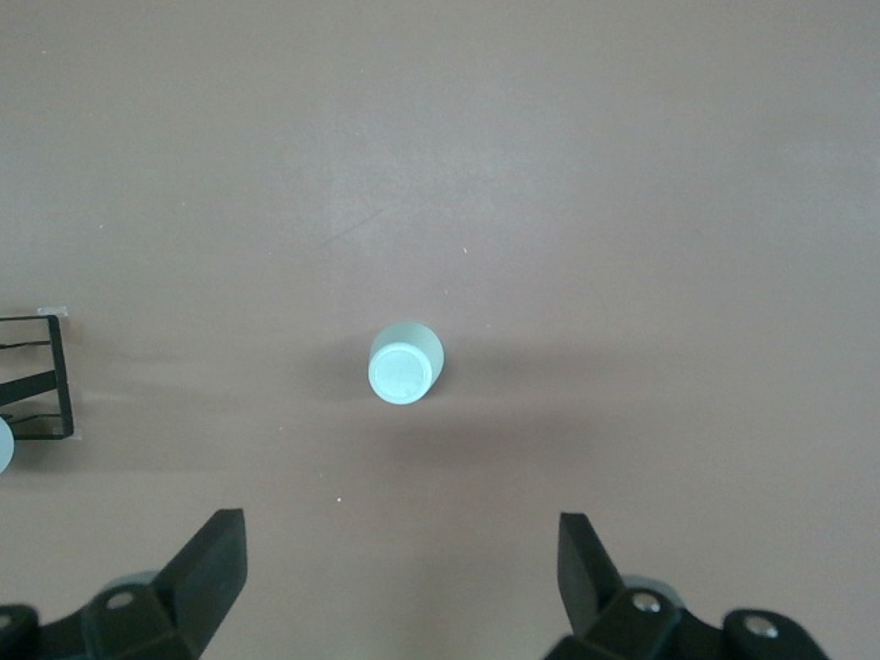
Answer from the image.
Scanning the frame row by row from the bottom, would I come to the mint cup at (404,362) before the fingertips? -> no
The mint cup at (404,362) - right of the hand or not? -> no
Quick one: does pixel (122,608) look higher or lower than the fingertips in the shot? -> lower
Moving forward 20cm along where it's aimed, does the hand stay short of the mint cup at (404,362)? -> yes
